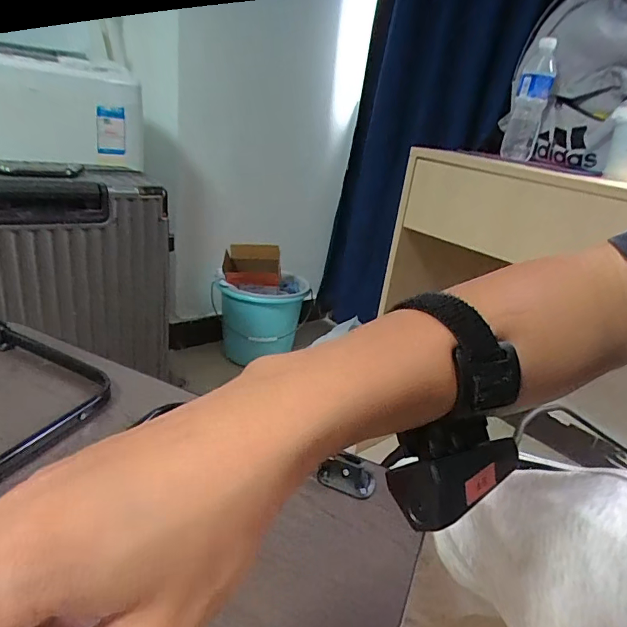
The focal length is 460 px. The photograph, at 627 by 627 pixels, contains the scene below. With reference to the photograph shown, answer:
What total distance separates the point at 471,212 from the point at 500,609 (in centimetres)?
81.7

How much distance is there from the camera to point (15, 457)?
1.499 feet

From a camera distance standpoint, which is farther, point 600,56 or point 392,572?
point 600,56

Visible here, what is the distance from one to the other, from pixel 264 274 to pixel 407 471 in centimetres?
127.5

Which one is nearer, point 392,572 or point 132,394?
point 392,572

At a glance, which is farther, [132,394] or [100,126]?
[100,126]

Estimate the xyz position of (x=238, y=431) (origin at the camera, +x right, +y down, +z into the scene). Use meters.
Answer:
(-0.025, 0.040, 0.153)

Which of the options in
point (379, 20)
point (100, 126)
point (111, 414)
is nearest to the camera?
point (111, 414)

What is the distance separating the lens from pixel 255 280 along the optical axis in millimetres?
1449

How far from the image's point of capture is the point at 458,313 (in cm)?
21.3

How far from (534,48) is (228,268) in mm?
933

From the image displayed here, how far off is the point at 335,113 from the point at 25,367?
1.336 metres

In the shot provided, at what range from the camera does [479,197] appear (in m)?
1.003

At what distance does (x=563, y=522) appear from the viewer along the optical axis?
14.49 inches

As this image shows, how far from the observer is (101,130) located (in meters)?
1.176

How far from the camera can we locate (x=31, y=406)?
0.547 meters

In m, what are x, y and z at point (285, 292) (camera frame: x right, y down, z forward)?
(-0.090, -0.069, 1.496)

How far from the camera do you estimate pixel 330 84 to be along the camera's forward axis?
1.432 m

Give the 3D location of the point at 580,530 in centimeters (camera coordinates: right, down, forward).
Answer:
(20.9, 17.0, 35.8)

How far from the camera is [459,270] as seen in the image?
1.193 metres

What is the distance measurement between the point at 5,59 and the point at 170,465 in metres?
1.272

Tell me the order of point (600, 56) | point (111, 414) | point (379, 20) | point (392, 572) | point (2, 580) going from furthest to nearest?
1. point (379, 20)
2. point (600, 56)
3. point (111, 414)
4. point (392, 572)
5. point (2, 580)
